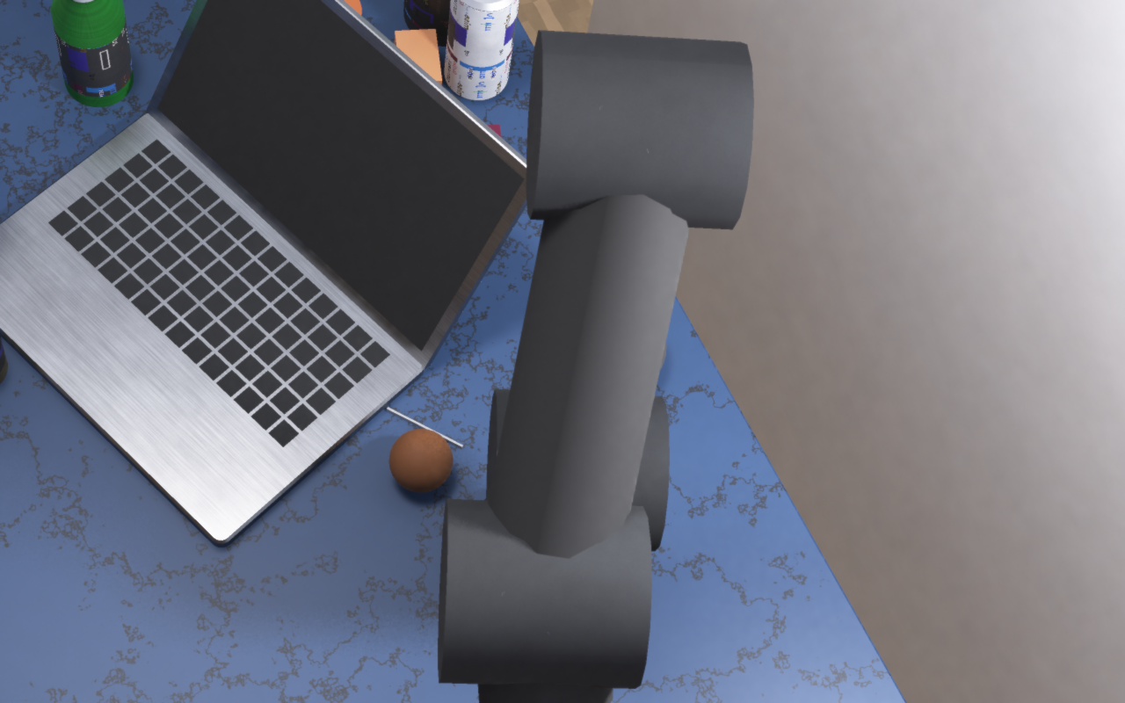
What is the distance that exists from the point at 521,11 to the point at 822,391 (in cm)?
87.4

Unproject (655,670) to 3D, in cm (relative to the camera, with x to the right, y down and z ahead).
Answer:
(6.7, 23.2, 154.0)

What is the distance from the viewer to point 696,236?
2.38 meters

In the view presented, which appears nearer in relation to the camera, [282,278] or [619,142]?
[619,142]

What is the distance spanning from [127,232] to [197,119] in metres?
0.11

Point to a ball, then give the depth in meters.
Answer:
(421, 460), 1.545 meters

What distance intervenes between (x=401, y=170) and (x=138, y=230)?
0.22 meters

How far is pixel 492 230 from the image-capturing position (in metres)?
1.55

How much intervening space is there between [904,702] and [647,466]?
339 millimetres

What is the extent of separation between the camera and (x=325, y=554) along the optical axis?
5.098 feet

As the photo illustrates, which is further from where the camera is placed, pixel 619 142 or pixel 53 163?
pixel 53 163

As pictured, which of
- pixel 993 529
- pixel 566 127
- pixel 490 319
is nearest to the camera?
pixel 566 127

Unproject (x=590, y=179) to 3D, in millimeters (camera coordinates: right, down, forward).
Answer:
(14, -89, 1099)

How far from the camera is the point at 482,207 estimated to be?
1.54 m

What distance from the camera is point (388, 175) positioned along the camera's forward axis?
158.1cm

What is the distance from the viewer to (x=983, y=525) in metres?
1.98

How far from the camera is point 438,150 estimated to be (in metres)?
1.55

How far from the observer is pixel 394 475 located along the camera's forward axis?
156.1 centimetres
